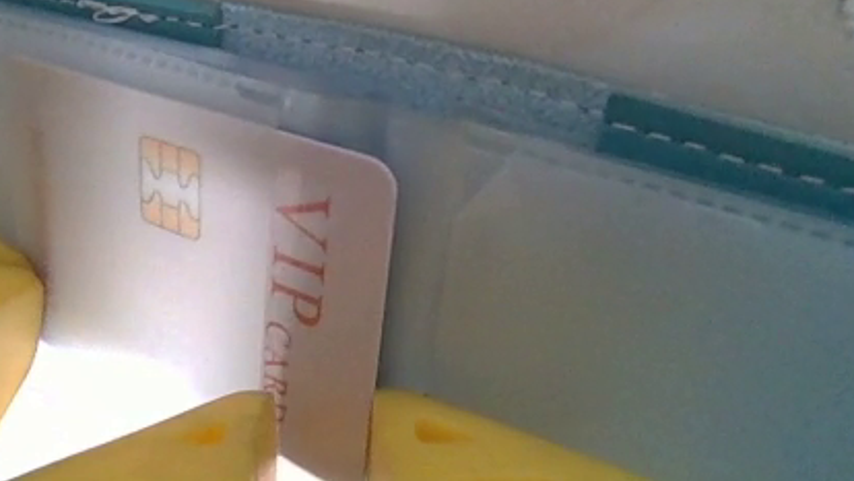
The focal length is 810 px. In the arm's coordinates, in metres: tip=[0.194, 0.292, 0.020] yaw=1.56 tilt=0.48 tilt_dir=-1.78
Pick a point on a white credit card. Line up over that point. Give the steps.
White credit card: at (213, 263)
Going straight down, the gripper lands at: (344, 397)
Gap right in the picture ~ -0.017 m
Gap up in the picture ~ 0.015 m
Picture right, in the arm's axes = (cos(yaw), sin(yaw)) = (cos(1.56), sin(1.56)) = (0.011, 1.000)
Picture up, in the arm's axes = (-sin(yaw), cos(yaw)) = (-1.000, 0.011)
Move = gap right * picture right + gap up * picture up = -0.017 * (0.011, 1.000) + 0.015 * (-1.000, 0.011) = (-0.015, -0.017) m
Goal = tip + move = (0.194, 0.292) + (-0.015, -0.017) = (0.179, 0.275) m
Distance to move = sqrt((-0.015)**2 + (-0.017)**2) = 0.023 m
Lined up before the move (within 0.02 m)? 0.023 >= 0.02, so no
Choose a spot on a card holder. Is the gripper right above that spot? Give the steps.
Card holder: at (716, 304)
Going straight down, the gripper lands at: (344, 397)
Gap right in the picture ~ 0.038 m
Gap up in the picture ~ 0.021 m
Picture right, in the arm's axes = (cos(yaw), sin(yaw)) = (cos(1.56), sin(1.56)) = (0.011, 1.000)
Picture up, in the arm's axes = (-sin(yaw), cos(yaw)) = (-1.000, 0.011)
Move = gap right * picture right + gap up * picture up = 0.038 * (0.011, 1.000) + 0.021 * (-1.000, 0.011) = (-0.021, 0.038) m
Goal = tip + move = (0.194, 0.292) + (-0.021, 0.038) = (0.173, 0.330) m
Distance to move = sqrt((-0.021)**2 + 0.038**2) = 0.043 m
Lined up (within 0.02 m)? 0.043 >= 0.02, so no
